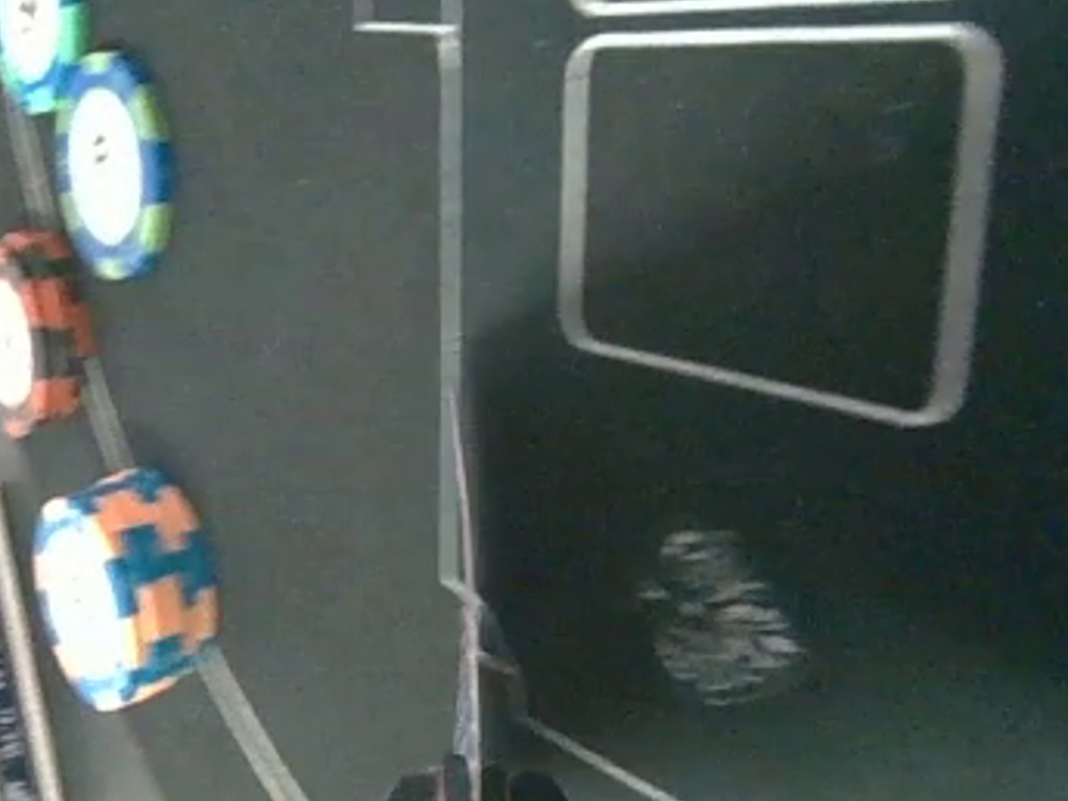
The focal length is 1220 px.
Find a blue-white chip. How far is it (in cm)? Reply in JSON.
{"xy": [113, 141], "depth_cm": 21.2}
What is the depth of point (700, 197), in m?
0.12
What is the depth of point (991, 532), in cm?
10.1
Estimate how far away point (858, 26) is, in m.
0.10
